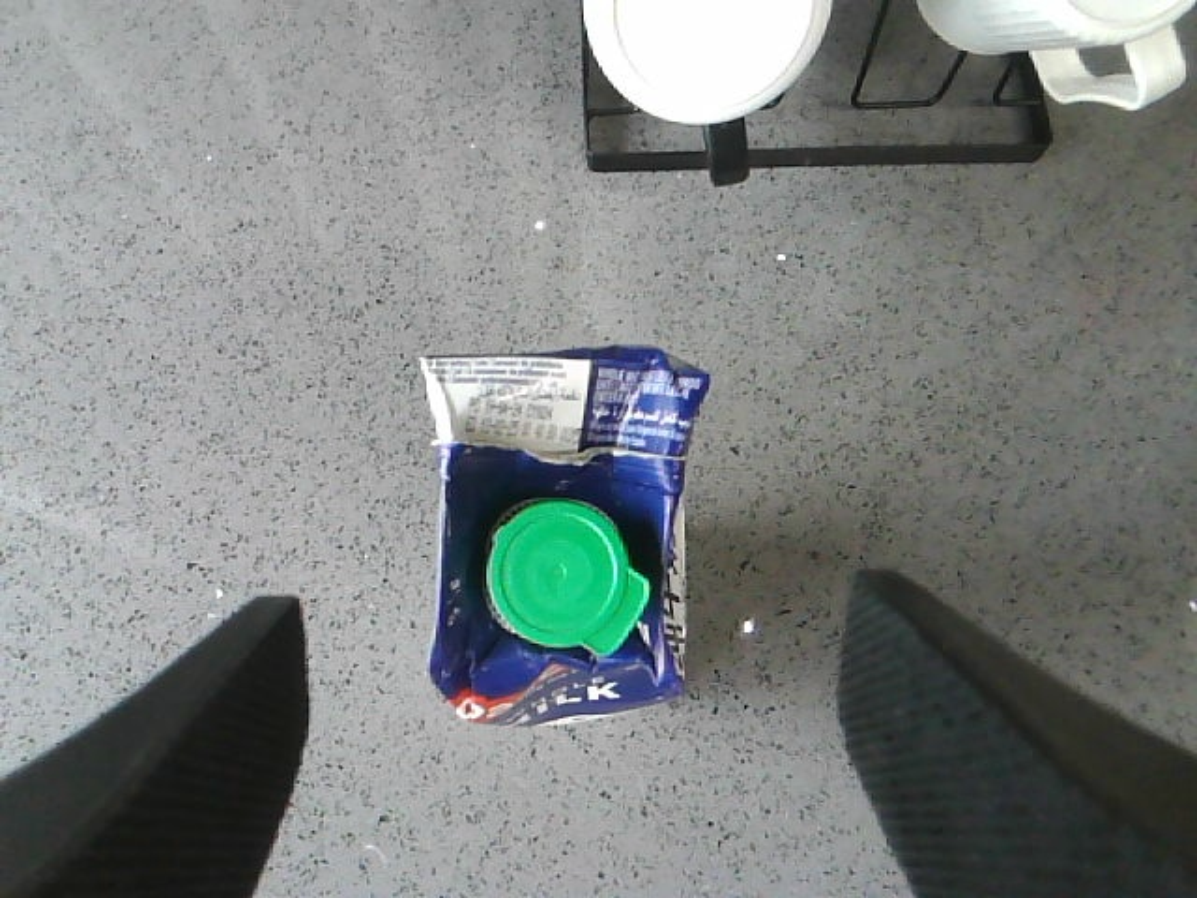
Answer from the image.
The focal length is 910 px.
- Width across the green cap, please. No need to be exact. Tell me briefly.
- 4 centimeters, roughly.
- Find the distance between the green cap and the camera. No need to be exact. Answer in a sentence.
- I'd say 20 centimeters.
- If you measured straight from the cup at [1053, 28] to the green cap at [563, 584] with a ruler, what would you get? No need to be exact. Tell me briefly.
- Best guess: 28 centimeters.
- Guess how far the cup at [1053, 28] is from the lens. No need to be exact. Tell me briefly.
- Around 34 centimeters.
